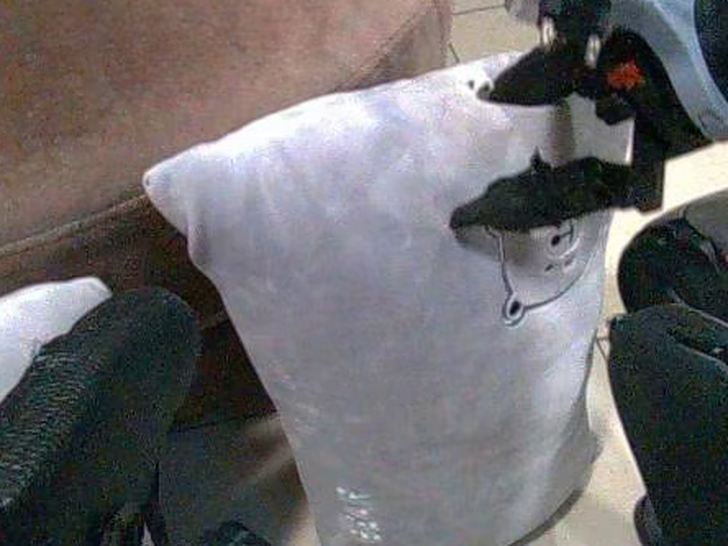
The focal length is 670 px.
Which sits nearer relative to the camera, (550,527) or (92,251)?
(92,251)

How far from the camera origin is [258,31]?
0.341 metres

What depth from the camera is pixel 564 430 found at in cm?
44.7

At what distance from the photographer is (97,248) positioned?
0.326 m

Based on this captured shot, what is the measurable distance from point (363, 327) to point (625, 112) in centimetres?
15.5

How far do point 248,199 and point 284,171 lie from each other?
0.068 feet

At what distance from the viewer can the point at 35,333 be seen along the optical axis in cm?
28.3

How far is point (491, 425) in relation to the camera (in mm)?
400

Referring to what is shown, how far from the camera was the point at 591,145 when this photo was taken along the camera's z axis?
12.57 inches

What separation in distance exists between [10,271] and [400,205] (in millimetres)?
188

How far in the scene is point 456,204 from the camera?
0.319m

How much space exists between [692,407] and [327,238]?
242mm

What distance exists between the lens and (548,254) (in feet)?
1.129

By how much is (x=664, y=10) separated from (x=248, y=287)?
0.211 m

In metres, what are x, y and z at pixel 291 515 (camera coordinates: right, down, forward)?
(-0.064, 0.210, 0.576)

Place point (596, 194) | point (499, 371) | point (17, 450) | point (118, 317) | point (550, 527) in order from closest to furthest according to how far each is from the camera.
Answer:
point (17, 450) → point (118, 317) → point (596, 194) → point (499, 371) → point (550, 527)

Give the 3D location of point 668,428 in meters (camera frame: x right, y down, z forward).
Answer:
(0.039, 0.020, 0.087)

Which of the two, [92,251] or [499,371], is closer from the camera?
[92,251]

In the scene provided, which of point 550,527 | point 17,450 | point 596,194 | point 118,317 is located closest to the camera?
point 17,450

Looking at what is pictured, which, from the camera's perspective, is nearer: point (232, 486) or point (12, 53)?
point (12, 53)

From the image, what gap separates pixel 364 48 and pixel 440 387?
19.0 cm

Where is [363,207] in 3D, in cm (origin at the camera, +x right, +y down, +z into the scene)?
(-0.1, -3.0, 31.1)

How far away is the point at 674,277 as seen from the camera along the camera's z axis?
437mm
